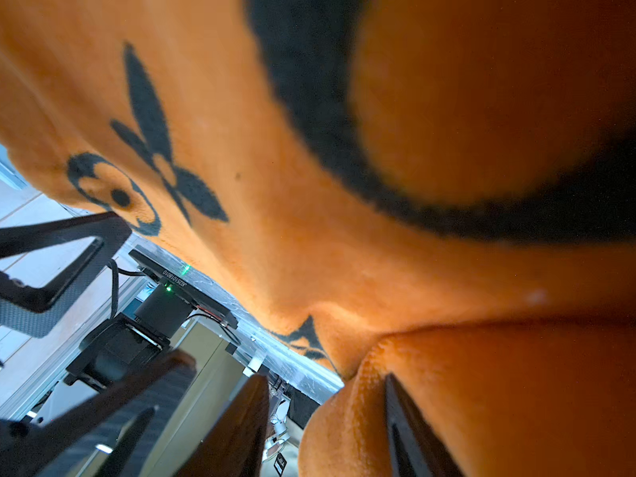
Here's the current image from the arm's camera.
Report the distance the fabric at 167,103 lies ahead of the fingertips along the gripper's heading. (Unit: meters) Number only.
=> 0.01
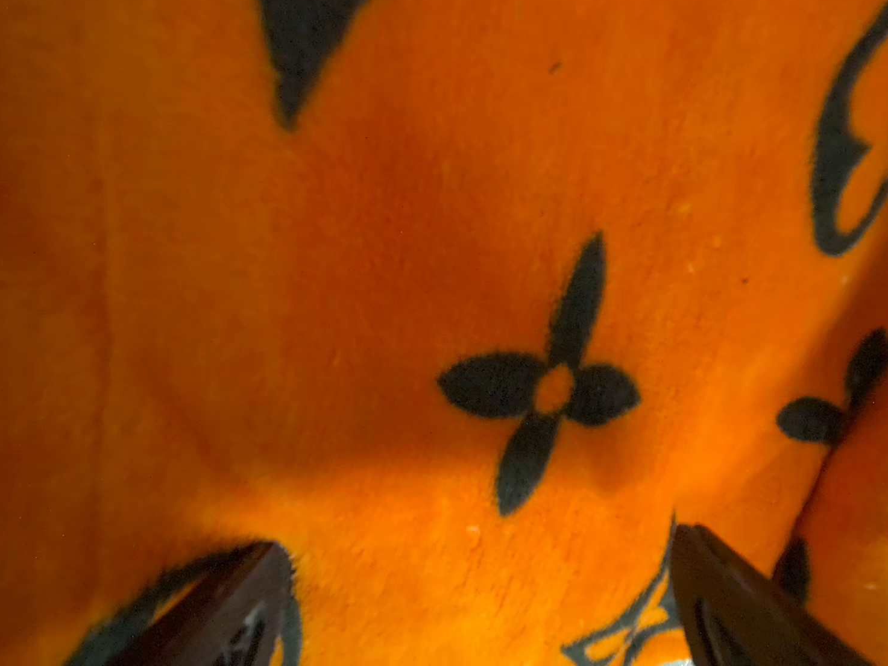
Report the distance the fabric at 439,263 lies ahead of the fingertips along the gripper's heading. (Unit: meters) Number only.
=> 0.01
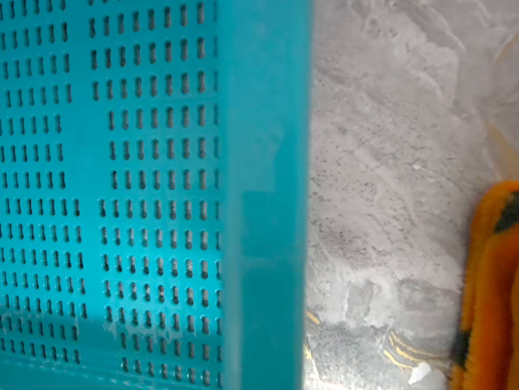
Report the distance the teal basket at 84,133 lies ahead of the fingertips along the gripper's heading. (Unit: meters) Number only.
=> 0.08
